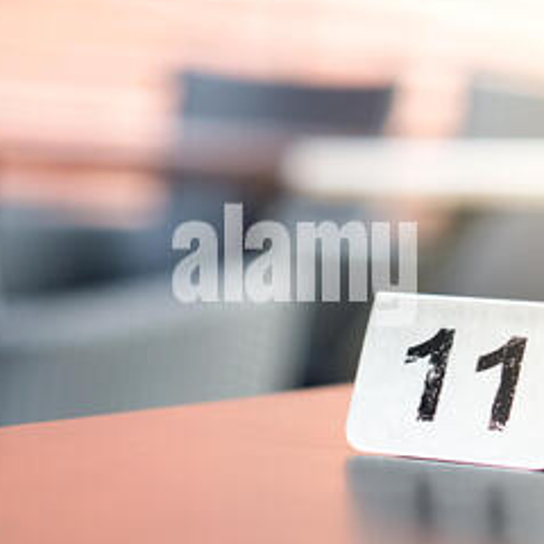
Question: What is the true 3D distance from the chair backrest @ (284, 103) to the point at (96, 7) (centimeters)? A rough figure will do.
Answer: About 56 cm apart.

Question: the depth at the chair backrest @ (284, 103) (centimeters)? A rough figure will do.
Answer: Maybe 457 cm.

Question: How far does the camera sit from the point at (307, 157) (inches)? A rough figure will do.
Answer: Approximately 145 in.

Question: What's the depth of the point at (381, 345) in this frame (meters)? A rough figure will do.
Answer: Close to 1.71 m.

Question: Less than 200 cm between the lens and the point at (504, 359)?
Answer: yes

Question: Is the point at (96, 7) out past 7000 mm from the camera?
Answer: no

